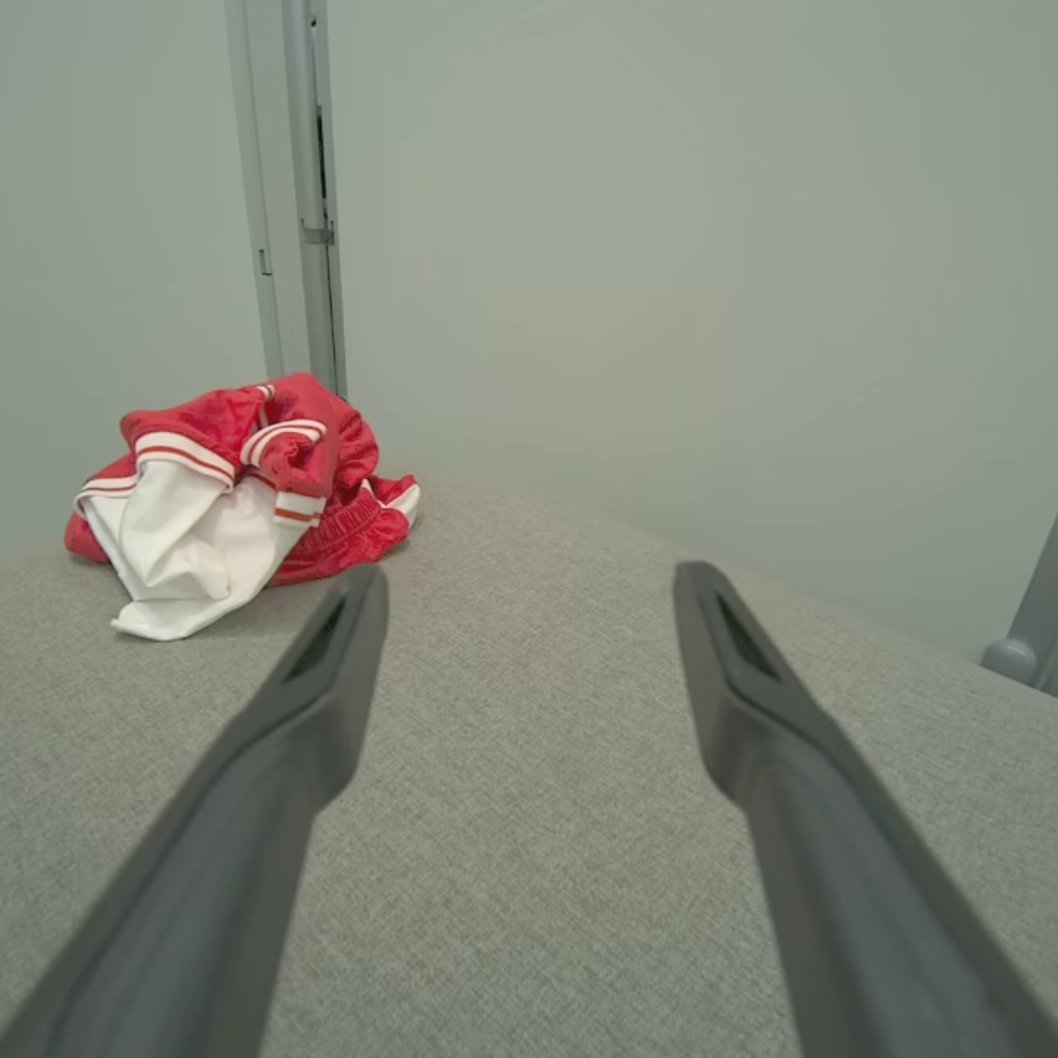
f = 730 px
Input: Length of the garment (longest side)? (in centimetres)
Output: 19.2 cm.
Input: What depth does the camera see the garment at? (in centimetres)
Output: 42.5 cm.
